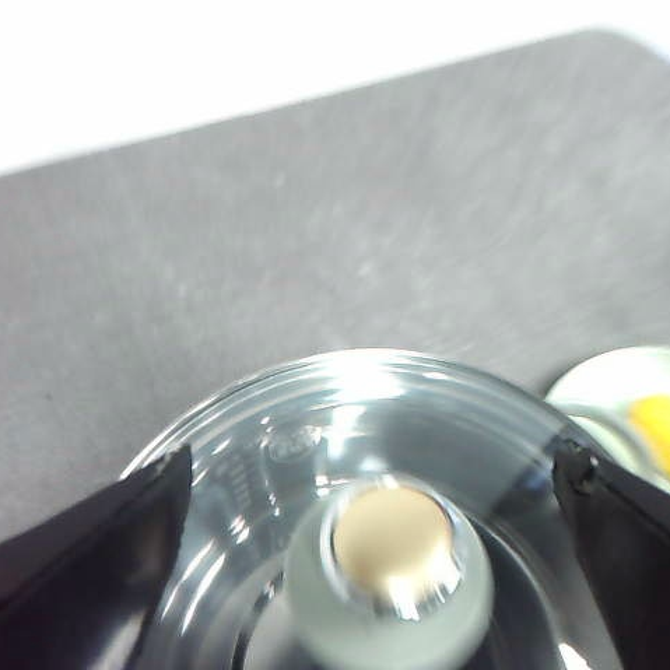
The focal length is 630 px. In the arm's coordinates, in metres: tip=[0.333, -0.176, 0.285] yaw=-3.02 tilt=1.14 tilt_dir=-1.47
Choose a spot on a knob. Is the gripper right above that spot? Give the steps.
Knob: at (390, 565)
Spot straight below the gripper: (365, 638)
Offset right in the image ≈ 0.007 m
Offset up in the image ≈ 0.013 m
Image right, in the arm's axes = (cos(yaw), sin(yaw)) = (cos(-3.02), sin(-3.02)) = (-0.993, -0.121)
Image up, in the arm's axes = (-sin(yaw), cos(yaw)) = (0.121, -0.993)
Move = offset right × image right + offset up × image up = 0.007 × (-0.993, -0.121) + 0.013 × (0.121, -0.993) = (-0.005, -0.014) m
Target = tip + move = (0.333, -0.176) + (-0.005, -0.014) = (0.328, -0.190) m
Length of the move = √((-0.005)² + (-0.014)²) = 0.015 m
Lined up (within 0.02 m)? 0.015 < 0.02, so yes
